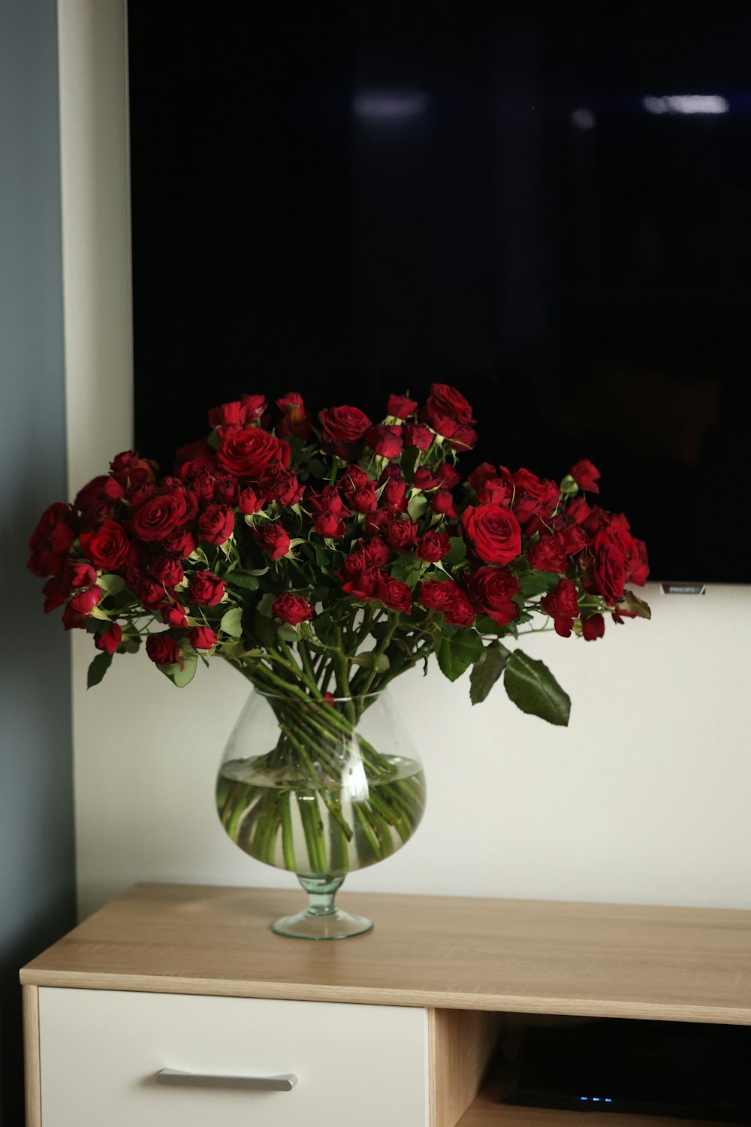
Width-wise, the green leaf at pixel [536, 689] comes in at 0.04 meters.
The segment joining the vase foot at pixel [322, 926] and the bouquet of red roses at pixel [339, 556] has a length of 0.36 meters.
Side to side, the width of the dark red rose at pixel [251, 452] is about 0.06 meters.
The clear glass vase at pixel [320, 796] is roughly 0.19 meters across.
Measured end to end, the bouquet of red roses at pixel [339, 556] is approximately 0.53 meters.
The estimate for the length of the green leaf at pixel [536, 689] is 0.08 meters.
